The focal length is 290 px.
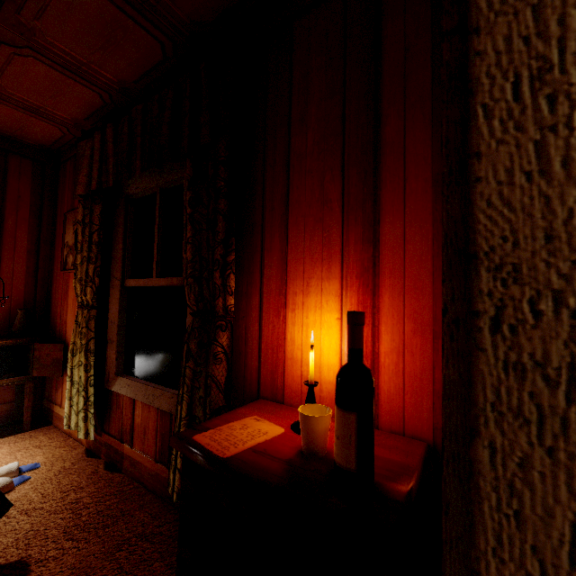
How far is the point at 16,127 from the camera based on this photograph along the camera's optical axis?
9.04ft

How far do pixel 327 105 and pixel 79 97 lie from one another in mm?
2201

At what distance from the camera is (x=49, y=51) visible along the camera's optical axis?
190 cm

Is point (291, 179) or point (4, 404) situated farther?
point (4, 404)

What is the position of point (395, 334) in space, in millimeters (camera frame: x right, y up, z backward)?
(426, -183, -1140)

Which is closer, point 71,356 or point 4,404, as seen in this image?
point 71,356

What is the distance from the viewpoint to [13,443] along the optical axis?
2574 mm

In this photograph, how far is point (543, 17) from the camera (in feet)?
1.33

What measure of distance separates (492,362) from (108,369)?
2.62 meters

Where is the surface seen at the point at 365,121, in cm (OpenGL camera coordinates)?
(34, 73, -126)

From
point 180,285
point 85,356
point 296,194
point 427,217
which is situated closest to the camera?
point 427,217

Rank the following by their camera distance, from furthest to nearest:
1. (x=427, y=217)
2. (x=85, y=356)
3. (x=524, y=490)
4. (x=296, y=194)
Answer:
(x=85, y=356), (x=296, y=194), (x=427, y=217), (x=524, y=490)

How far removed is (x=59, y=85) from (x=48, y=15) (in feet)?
2.17

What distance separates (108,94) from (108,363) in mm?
2135

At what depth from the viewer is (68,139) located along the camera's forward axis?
296 cm

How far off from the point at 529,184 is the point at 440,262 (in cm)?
70

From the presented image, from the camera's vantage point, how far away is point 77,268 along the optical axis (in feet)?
7.97

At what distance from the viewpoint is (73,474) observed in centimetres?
214

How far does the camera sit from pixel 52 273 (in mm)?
3189

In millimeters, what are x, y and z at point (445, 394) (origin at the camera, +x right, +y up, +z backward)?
(314, -213, -576)

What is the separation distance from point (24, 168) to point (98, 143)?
5.26 feet

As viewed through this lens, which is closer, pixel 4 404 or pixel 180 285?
pixel 180 285

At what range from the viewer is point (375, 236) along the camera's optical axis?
121cm
